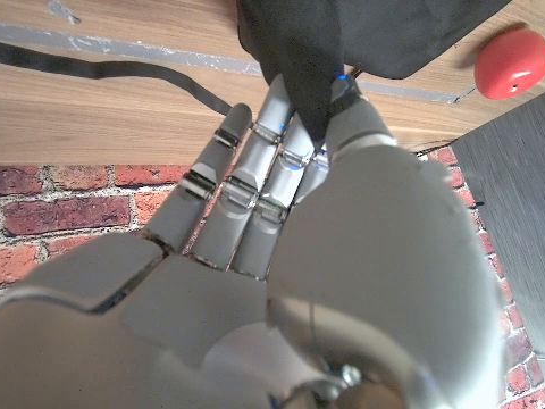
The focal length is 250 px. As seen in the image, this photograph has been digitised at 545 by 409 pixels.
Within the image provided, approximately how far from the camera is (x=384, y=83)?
409mm

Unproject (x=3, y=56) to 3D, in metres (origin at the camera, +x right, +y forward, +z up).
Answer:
(-0.251, 0.233, 0.128)

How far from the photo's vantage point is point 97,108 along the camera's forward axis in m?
0.329

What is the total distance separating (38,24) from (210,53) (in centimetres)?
15.4

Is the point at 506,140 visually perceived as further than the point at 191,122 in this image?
Yes

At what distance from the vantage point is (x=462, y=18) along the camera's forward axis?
0.281 metres

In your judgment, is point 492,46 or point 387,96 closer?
point 492,46

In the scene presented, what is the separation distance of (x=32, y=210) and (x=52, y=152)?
10.6 centimetres

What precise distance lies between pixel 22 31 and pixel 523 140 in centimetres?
208.8

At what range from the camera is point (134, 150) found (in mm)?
435

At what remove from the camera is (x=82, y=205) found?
17.50 inches

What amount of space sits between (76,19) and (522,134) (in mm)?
2050

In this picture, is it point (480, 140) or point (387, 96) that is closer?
point (387, 96)

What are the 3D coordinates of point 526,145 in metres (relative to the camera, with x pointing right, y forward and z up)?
(1.433, 1.480, 0.303)

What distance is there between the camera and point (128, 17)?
0.776 ft

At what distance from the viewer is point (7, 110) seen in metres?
0.302

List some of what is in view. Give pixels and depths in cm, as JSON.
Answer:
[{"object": "apron", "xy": [352, 35], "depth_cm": 28.2}, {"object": "ball", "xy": [511, 61], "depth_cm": 34.0}]

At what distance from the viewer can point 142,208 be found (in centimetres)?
47.8
